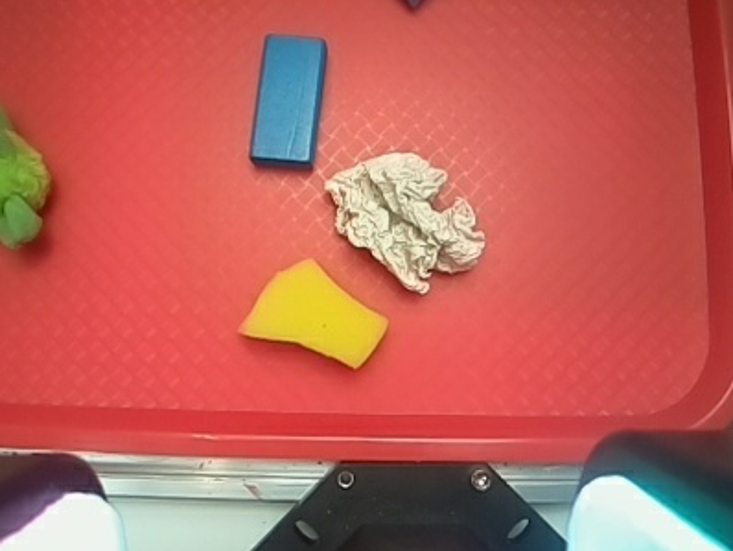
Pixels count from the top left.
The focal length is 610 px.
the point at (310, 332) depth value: 29 centimetres.
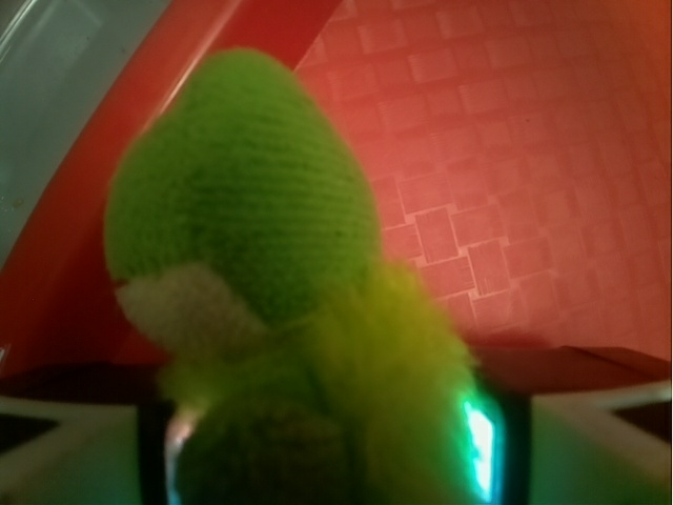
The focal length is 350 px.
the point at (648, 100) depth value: 10 centimetres.
